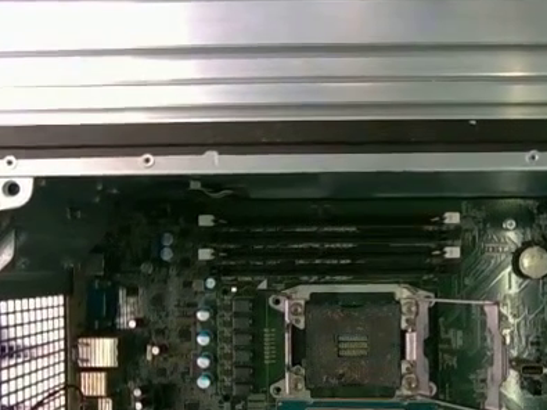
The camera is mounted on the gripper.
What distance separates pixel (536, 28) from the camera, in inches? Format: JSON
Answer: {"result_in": 14.4}
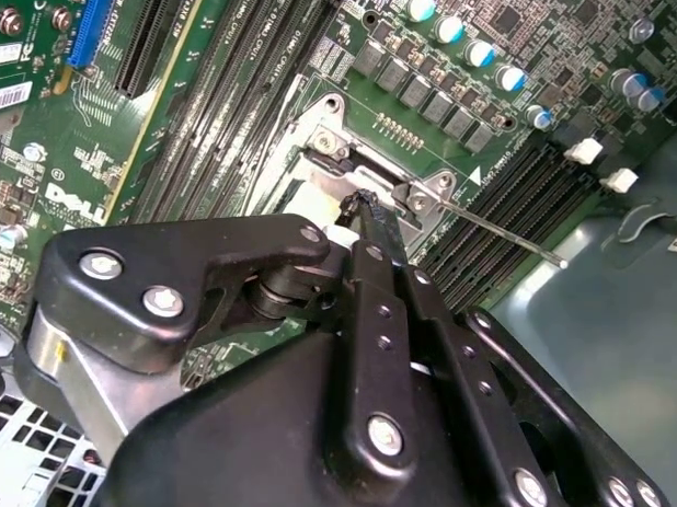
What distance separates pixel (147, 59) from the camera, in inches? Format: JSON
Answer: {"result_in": 6.0}
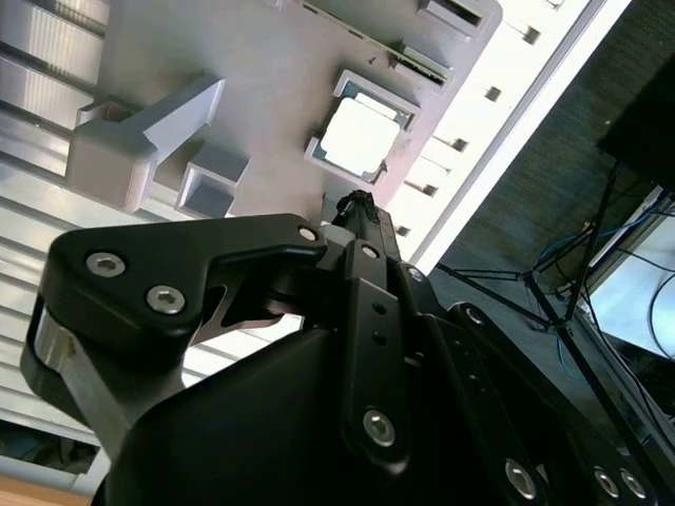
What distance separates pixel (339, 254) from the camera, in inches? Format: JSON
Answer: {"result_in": 5.0}
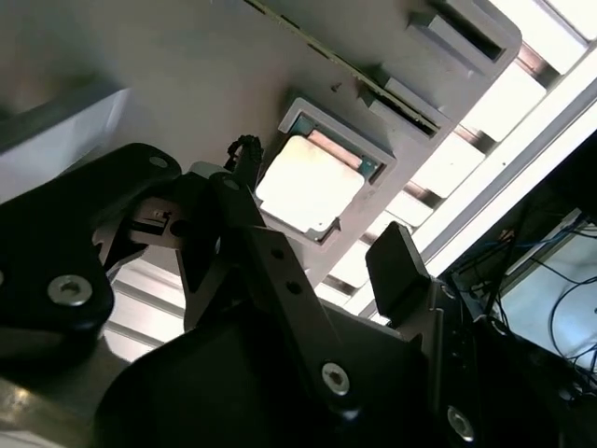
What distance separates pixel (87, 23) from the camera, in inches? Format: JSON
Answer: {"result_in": 6.2}
